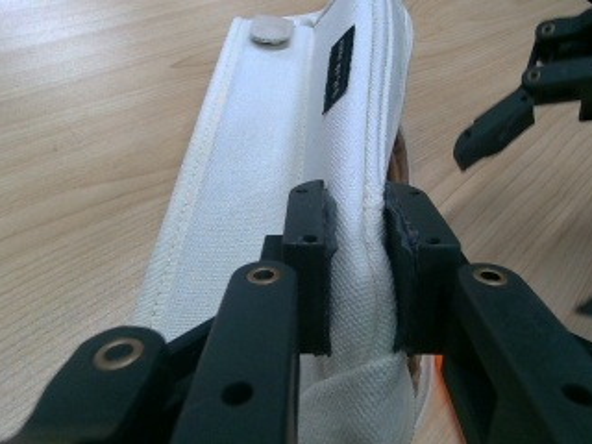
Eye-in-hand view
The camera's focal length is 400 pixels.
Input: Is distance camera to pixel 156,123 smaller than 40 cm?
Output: Yes
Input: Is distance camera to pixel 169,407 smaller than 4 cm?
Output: No
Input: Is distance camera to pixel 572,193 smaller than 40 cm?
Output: Yes
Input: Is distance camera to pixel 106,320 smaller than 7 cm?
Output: No
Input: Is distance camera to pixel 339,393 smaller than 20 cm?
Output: Yes
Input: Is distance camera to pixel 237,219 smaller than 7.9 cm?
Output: No
